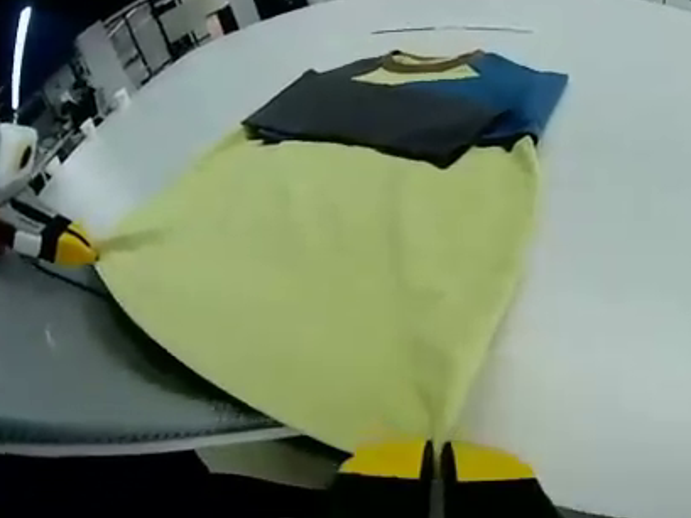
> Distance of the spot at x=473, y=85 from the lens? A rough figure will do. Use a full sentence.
The distance between the lens and the spot at x=473, y=85 is 31 centimetres.
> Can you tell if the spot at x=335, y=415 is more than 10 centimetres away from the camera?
Yes
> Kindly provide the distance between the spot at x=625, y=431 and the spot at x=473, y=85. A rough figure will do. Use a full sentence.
The direct distance between the spot at x=625, y=431 and the spot at x=473, y=85 works out to 33 centimetres.
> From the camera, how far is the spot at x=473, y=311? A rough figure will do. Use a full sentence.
The spot at x=473, y=311 lies at roughly 15 centimetres from the camera.
